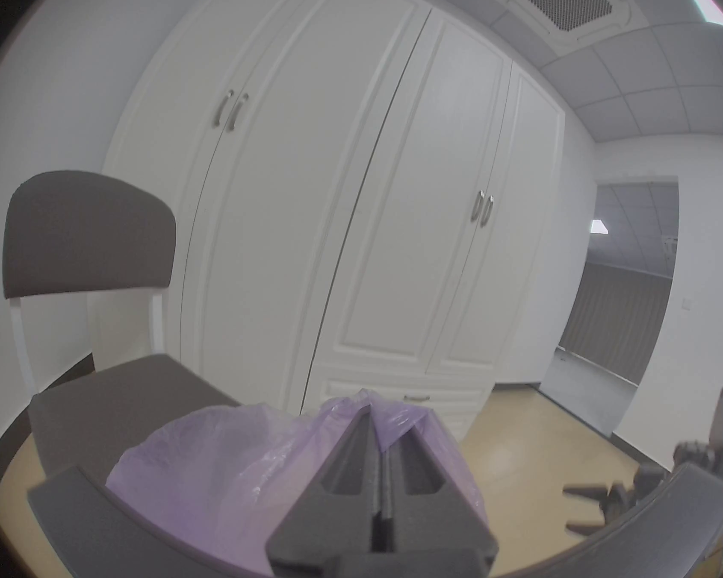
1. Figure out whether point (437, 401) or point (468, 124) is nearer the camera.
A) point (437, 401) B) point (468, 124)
B
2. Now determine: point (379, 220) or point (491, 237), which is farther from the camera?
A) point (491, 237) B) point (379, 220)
A
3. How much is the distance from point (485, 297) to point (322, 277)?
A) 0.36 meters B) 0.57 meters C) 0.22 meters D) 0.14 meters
B
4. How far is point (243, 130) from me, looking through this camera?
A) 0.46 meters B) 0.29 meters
A
